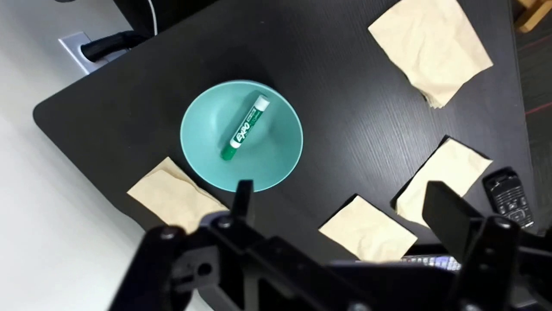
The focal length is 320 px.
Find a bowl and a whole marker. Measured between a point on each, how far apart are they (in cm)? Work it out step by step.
Bowl: at (271, 159), depth ≈ 50.6 cm
Whole marker: at (246, 127), depth ≈ 48.6 cm
Offset across the image ≈ 6.3 cm
Depth offset = 50.6 − 48.6 = 2.0 cm
Straight-line distance = √(offset across the image² + depth offset²) = √(6.3² + 2.0²) = 6.6 cm
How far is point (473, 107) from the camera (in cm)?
49.9
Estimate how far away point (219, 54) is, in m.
0.448
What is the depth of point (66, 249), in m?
0.550
